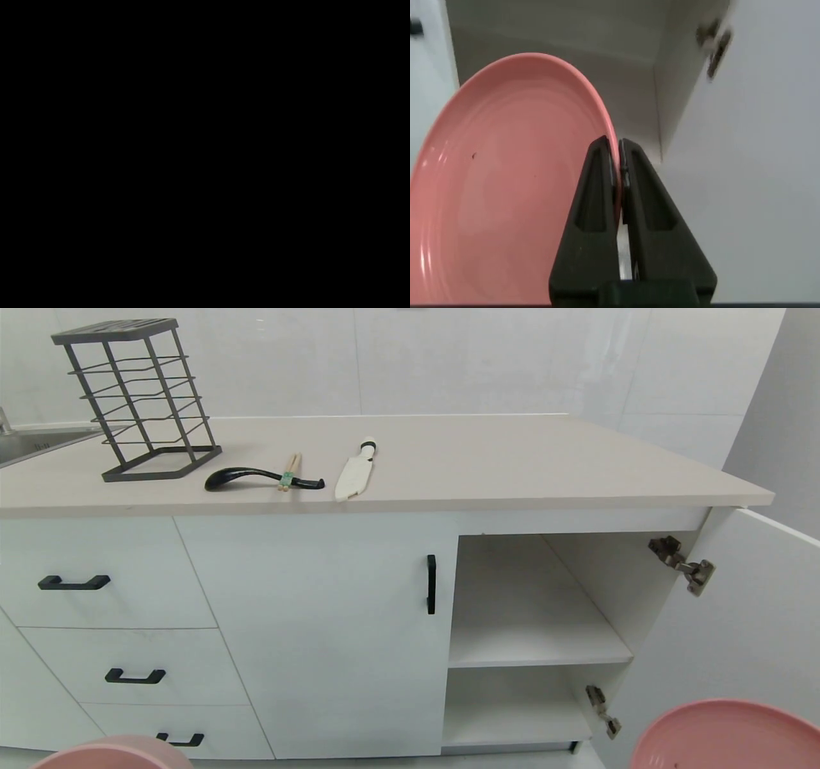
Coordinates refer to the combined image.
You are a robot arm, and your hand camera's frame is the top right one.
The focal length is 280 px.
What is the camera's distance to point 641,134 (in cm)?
59.3

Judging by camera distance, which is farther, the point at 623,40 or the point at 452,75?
the point at 623,40

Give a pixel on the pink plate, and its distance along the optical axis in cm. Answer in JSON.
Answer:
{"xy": [504, 179], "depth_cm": 17.4}

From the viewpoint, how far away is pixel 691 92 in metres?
0.442

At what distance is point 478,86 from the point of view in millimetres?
177

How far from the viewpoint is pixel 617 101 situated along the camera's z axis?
2.228 ft

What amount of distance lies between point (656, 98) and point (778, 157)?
1.590 feet

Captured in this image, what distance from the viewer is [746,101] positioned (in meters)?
0.301

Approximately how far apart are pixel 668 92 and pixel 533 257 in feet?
1.649

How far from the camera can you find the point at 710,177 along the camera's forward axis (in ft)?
1.157

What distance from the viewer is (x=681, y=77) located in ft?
1.665

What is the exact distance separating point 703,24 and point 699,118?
151 mm

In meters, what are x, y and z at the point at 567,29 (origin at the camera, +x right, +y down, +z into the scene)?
(-0.144, -0.379, 0.845)

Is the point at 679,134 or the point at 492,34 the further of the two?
the point at 492,34

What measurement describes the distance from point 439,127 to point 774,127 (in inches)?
10.76

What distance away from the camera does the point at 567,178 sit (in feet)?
0.499

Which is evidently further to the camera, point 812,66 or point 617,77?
point 617,77

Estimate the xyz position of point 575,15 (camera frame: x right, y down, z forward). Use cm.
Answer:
(-11.4, -40.7, 81.3)
